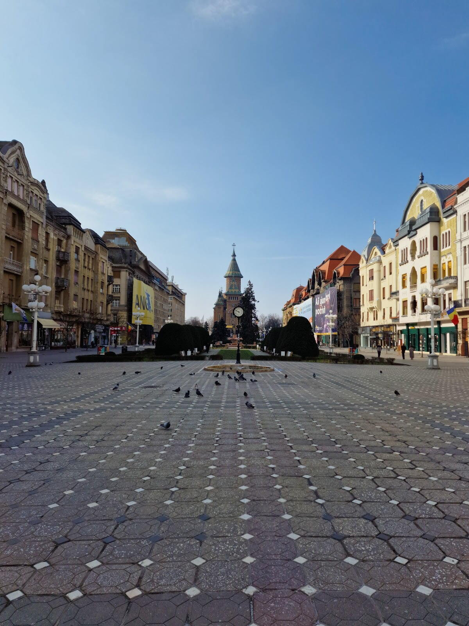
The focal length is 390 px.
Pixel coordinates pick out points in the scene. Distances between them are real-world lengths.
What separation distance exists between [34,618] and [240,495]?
8.19 feet

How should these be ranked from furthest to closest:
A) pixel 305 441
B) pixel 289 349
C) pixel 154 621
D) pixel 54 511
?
pixel 289 349, pixel 305 441, pixel 54 511, pixel 154 621

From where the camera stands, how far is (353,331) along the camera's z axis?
7350cm

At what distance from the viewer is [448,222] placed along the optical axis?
4228 centimetres

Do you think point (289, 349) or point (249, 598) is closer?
point (249, 598)

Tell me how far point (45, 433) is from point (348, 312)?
7216 cm

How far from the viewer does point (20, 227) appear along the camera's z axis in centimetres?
4009

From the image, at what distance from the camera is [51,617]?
263cm

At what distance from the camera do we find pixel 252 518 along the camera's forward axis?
4086mm

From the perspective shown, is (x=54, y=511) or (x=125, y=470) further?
(x=125, y=470)

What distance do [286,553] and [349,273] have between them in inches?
3058

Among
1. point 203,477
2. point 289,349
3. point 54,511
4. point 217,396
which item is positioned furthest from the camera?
point 289,349

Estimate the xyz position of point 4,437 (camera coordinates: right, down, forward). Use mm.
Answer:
(-4277, 2319, 7320)

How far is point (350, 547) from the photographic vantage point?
11.6 ft

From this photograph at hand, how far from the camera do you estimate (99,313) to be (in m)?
61.8

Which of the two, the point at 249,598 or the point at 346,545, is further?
the point at 346,545

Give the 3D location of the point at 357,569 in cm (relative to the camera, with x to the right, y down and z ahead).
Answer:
(100, 209, 320)

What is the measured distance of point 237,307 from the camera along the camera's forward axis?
1046 inches

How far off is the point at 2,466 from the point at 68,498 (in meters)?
1.87

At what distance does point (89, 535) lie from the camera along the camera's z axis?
12.2ft

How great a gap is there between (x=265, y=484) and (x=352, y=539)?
1.53 meters

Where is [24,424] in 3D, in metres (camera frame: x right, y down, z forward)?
(-4.52, 2.39, 8.45)

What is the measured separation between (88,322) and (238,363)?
3923cm
